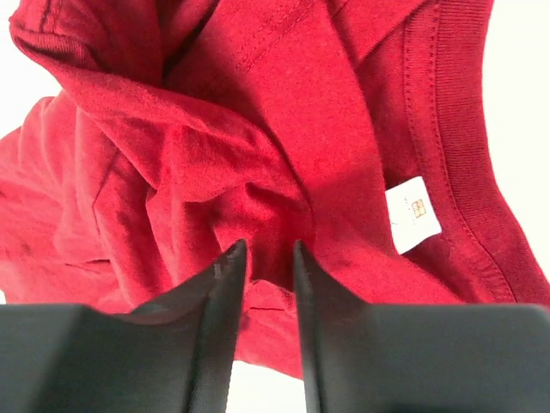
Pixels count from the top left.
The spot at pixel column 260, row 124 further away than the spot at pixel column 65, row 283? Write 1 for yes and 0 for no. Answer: 0
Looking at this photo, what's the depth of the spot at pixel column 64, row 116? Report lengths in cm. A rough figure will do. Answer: 19
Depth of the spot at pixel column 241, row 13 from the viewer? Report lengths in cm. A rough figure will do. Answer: 12
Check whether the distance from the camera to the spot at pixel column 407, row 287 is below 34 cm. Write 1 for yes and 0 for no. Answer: 1
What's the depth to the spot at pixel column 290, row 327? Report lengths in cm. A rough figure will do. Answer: 22
